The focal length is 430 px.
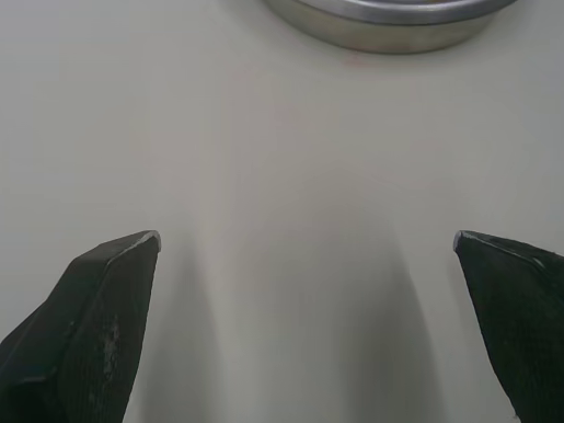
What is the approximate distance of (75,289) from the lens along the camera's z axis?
0.068 m

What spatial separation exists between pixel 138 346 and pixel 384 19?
120 millimetres

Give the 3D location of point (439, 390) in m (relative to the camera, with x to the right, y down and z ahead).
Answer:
(0.039, 0.044, 0.108)

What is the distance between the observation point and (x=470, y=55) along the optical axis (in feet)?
0.490

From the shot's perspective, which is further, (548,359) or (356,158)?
(356,158)

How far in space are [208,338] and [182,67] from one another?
0.088 metres

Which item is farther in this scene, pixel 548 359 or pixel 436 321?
pixel 436 321

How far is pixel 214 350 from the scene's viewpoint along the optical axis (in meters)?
0.109

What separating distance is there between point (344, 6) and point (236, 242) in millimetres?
82

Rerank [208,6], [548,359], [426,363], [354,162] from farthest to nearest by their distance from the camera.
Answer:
1. [208,6]
2. [354,162]
3. [426,363]
4. [548,359]

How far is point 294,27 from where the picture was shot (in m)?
0.154

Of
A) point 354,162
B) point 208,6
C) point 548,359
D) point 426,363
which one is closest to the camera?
point 548,359

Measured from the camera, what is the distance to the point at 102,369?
0.067 meters

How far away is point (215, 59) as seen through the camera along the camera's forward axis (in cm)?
14.4

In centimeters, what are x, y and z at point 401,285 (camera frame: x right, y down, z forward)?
(3.2, 2.0, 11.8)

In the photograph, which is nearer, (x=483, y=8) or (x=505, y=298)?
(x=505, y=298)

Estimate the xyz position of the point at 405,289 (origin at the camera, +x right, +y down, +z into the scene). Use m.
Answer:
(0.033, 0.021, 0.117)

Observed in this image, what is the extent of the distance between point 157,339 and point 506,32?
0.505ft

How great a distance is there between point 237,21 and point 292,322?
4.16 inches

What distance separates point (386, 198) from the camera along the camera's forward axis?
12.7 cm

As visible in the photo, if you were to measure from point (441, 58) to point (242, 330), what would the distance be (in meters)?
0.112

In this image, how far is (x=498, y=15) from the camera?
15.7 cm

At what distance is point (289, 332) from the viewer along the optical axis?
0.112 meters
